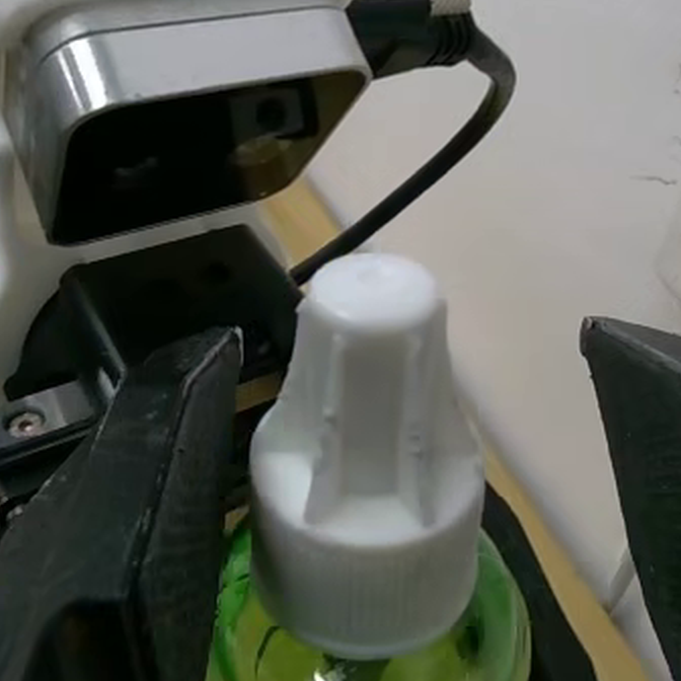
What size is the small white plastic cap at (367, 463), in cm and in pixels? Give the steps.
True span ≈ 4.6 cm
Edges: (367, 256), (367, 657)
Span in the image = 657 - 256 = 401 px
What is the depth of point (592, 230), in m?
0.352
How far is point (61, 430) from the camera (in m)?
0.125
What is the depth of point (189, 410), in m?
0.075
